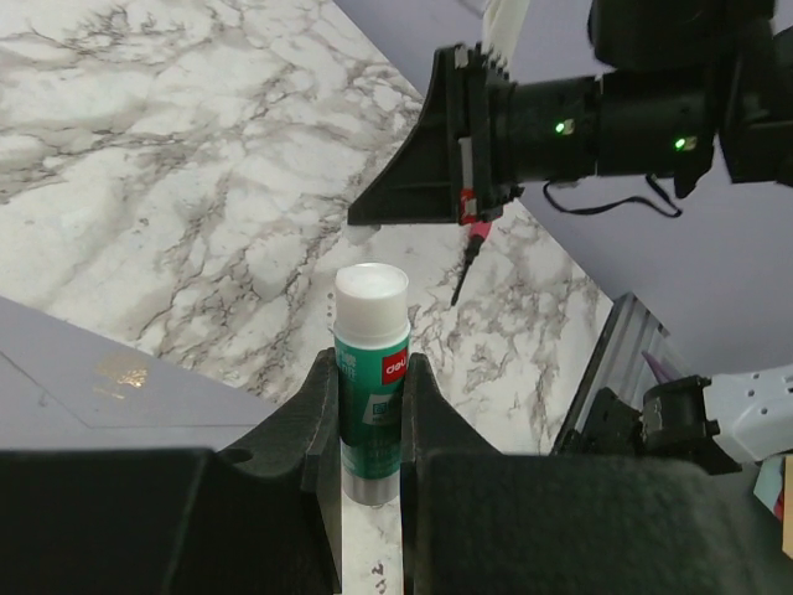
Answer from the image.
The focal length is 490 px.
Q: I'd like to know the width of the white cap at pixel (369,290). I need it in m.
A: 0.016
Q: How much is the distance from the white cap at pixel (369,290) to the green glue stick at pixel (373,325)? I need it in m.
A: 0.008
